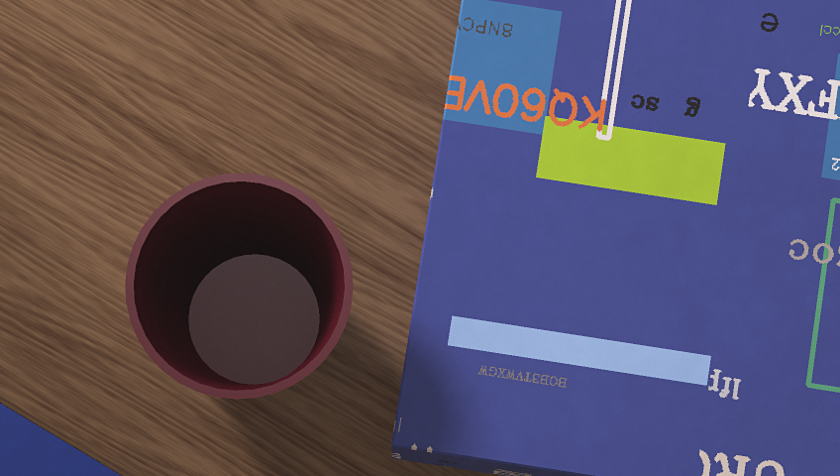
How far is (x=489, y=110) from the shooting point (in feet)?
3.46

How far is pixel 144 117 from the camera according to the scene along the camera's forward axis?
1111 mm

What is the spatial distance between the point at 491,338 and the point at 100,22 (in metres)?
0.21

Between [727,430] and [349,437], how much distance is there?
0.488ft

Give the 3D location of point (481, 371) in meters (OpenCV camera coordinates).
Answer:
(0.022, 0.048, 1.041)

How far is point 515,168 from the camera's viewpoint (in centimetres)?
105.3

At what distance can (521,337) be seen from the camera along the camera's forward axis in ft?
3.42

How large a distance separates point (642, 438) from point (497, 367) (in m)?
0.06

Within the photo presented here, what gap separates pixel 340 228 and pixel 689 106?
146 millimetres

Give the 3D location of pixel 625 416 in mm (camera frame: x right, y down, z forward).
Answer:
(74, 65, 1038)

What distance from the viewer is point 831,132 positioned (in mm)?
1055

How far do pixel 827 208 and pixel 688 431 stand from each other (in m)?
0.10

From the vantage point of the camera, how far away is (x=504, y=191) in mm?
1051

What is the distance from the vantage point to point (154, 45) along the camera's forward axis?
1.12m

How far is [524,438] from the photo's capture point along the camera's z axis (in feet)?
3.40

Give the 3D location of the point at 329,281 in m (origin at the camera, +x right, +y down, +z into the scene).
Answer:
(-0.033, 0.016, 1.049)

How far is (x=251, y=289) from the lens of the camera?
1.10m

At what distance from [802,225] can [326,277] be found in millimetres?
176
